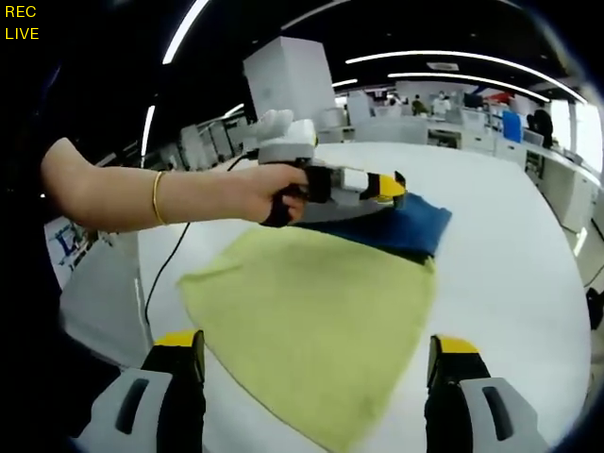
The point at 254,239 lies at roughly 37.2 cm from the camera.
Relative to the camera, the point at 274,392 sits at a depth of 14.4 cm.
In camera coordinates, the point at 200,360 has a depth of 7.8 cm.
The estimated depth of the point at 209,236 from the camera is 43.7 cm.
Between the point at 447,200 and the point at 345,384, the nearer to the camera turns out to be the point at 345,384.
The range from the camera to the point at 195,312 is 24.4 cm.
